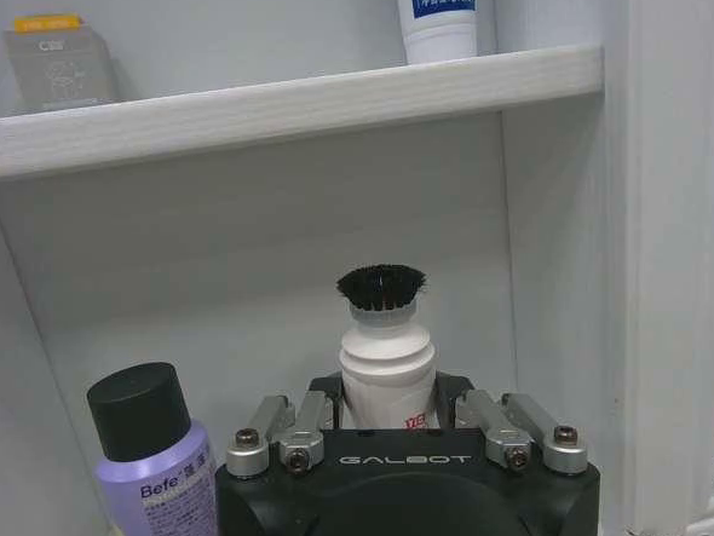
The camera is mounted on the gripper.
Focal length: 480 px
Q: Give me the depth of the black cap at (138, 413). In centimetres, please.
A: Approximately 19 cm.
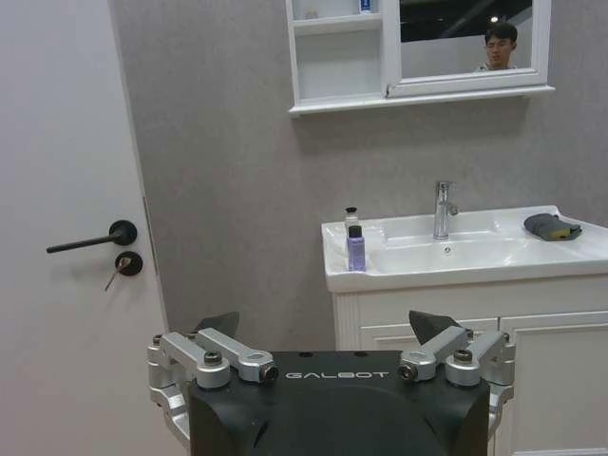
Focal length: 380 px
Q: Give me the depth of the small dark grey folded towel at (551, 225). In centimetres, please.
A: Approximately 112 cm.
